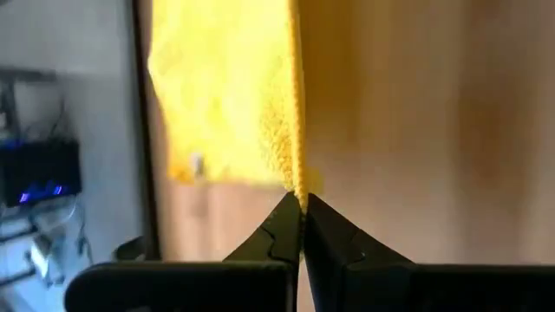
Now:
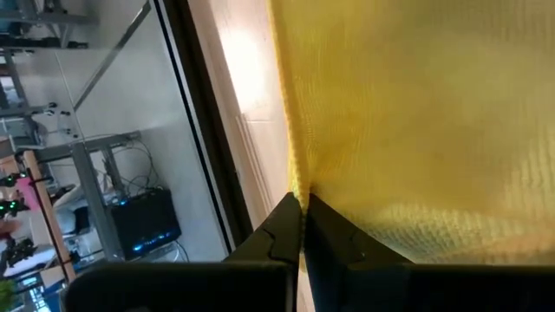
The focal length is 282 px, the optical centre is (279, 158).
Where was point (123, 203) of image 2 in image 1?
[16, 146]
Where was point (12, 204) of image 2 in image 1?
out of view
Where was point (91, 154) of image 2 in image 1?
out of view
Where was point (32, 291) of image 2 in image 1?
out of view
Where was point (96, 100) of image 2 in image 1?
out of view
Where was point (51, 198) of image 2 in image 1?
out of view
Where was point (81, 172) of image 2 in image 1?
out of view
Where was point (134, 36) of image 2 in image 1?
out of view
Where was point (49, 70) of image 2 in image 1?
out of view
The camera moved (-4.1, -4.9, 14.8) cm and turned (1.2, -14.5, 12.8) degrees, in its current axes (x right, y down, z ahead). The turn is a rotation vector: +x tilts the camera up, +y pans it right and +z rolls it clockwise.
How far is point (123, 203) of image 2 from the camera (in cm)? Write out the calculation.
Same point in image 1: (16, 146)
Lens distortion: small
Corrected for the turn = (16, 146) rotated by (-1.2, 14.5, -12.8) degrees = (129, 195)
Shift in y = 195 - 203 = -8 px, too small to triangulate
Depth ≈ 233.8 cm
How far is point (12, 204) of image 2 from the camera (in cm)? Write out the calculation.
Same point in image 1: out of view, so can't triangulate
Depth ≈ 252.8 cm
